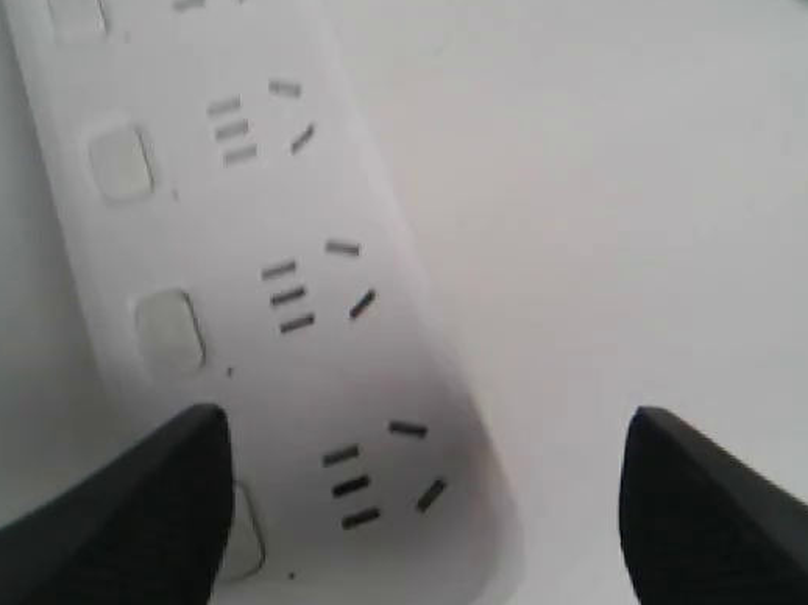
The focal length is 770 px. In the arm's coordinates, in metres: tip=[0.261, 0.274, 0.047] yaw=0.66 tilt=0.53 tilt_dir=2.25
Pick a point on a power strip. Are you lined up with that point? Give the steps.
Power strip: pixel (250, 279)
Where the gripper would land: (422, 488)
Gap right in the picture ~ -0.037 m
Gap up in the picture ~ 0.042 m
Picture right, in the arm's axes = (cos(yaw), sin(yaw)) = (cos(0.66), sin(0.66)) = (0.790, 0.613)
Picture up, in the arm's axes = (-sin(yaw), cos(yaw)) = (-0.613, 0.790)
Move = gap right * picture right + gap up * picture up = -0.037 * (0.790, 0.613) + 0.042 * (-0.613, 0.790) = (-0.055, 0.010) m
New position = tip + move = (0.261, 0.274) + (-0.055, 0.010) = (0.206, 0.284) m
Length of the move = sqrt((-0.055)**2 + 0.010**2) = 0.056 m
Lined up (within 0.02 m)? 0.056 >= 0.02, so no
